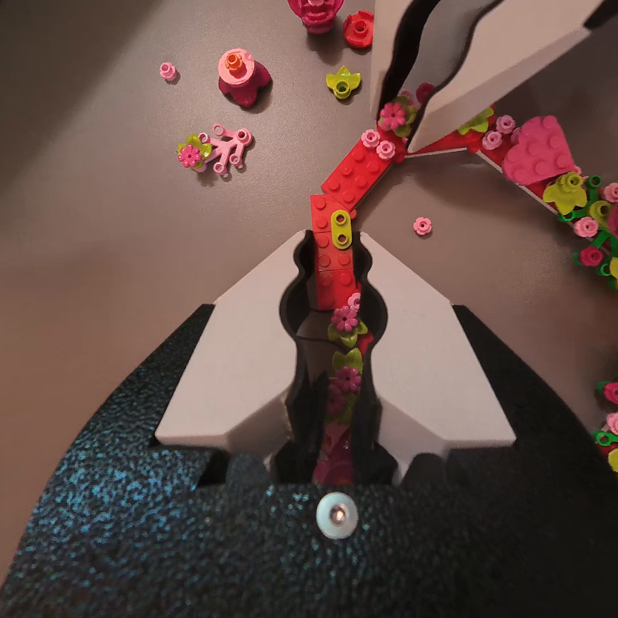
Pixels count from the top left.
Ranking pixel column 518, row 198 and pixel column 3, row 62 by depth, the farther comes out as pixel column 3, row 62.
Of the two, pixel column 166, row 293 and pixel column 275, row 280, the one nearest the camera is pixel column 275, row 280.
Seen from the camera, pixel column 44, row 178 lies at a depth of 17.2cm.
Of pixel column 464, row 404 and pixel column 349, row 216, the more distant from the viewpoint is pixel column 349, row 216.
